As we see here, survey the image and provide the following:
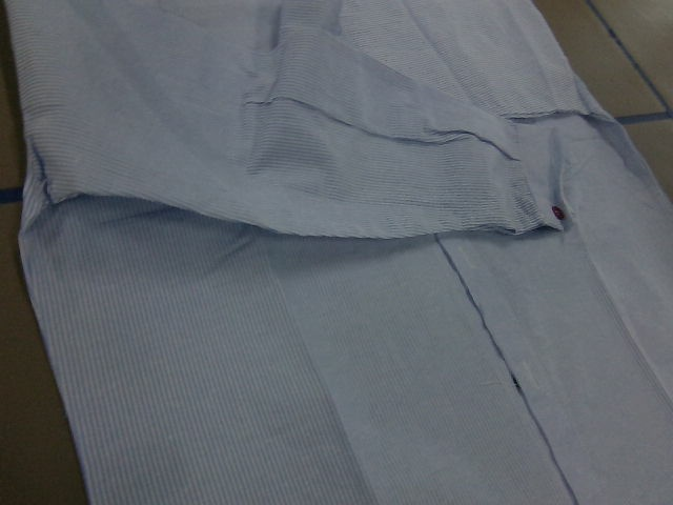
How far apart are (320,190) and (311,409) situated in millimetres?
149

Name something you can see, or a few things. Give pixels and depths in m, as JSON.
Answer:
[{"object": "shirt", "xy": [314, 264], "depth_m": 0.321}]

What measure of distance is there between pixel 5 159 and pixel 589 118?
1.678ft

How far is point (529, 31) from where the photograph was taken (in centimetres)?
53.9

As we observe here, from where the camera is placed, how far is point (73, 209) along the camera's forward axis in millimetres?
284

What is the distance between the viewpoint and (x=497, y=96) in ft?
1.549

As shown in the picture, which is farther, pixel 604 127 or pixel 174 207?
pixel 604 127

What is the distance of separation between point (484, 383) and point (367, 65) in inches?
10.95

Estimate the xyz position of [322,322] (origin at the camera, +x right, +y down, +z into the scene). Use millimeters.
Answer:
(-9, 42, 304)

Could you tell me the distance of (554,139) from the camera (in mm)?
470

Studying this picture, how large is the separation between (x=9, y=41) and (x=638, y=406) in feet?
1.678

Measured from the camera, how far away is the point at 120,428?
0.247 meters

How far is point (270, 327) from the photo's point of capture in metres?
0.291

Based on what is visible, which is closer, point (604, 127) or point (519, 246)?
point (519, 246)

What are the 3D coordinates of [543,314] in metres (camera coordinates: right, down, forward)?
(0.156, 0.044, 0.370)

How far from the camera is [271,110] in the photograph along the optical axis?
1.206 ft

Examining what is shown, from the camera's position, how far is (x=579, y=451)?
1.075ft
